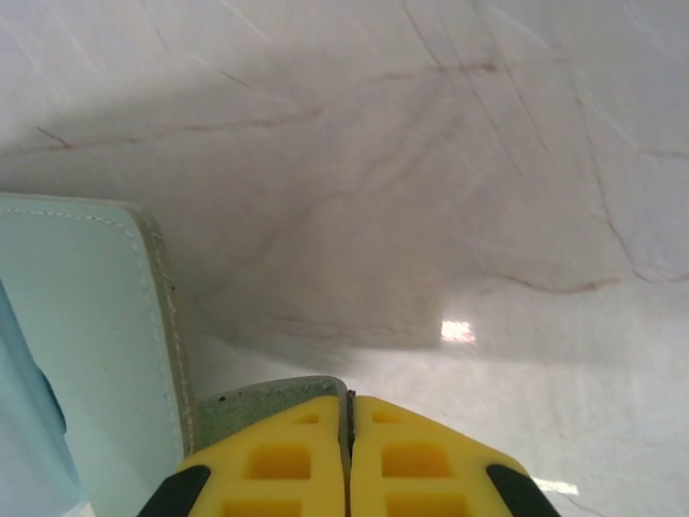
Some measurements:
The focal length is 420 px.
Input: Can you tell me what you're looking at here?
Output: I see a glossy, pale marble-patterned surface with a light green, stitched wallet-like item at the left and my yellow gripper fingers at the bottom, next to a darker green flap.
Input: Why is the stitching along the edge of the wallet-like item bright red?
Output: The stitching isn't red; it is a pale, whitish colour.
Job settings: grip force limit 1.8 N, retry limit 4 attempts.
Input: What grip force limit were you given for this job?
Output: The grip force limit is 1.8 N.
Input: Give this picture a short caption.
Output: A robot's yellow gripper closes at the edge of a pale green stitched case on a marbled surface.
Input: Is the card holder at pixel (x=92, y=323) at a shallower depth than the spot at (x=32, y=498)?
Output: Yes.
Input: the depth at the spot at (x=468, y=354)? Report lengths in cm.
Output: ~10.7 cm.
